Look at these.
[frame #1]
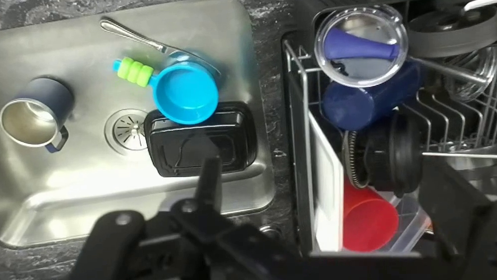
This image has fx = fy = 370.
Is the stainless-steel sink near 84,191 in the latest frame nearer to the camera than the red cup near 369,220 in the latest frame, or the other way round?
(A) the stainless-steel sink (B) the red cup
B
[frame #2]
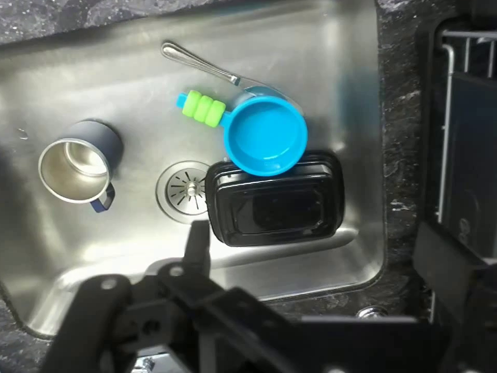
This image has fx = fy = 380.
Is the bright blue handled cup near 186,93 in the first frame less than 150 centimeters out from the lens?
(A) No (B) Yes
B
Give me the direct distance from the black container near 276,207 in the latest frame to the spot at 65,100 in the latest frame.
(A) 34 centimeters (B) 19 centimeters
A
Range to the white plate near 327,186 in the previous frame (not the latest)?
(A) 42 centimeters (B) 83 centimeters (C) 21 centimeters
A
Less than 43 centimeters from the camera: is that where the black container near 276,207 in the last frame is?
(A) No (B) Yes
A
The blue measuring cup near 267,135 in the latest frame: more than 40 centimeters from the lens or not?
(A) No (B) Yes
B
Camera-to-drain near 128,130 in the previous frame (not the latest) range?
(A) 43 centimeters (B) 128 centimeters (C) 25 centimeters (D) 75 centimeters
D
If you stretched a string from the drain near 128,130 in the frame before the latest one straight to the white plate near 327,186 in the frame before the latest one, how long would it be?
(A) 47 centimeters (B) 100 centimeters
A
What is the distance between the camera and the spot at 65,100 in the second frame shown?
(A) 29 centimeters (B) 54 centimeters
B
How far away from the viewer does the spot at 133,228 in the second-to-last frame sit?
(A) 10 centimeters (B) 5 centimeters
A
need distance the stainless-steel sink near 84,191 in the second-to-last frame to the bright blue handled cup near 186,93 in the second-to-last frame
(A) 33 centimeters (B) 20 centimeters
A
